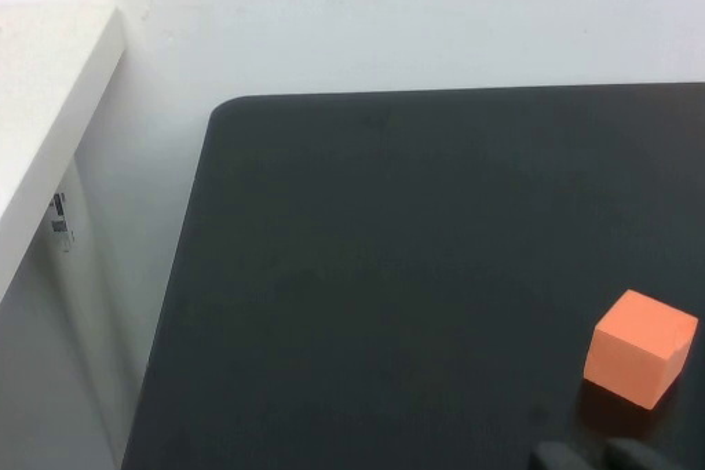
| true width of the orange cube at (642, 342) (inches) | 1.7 |
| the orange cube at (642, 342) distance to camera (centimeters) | 37.4 |
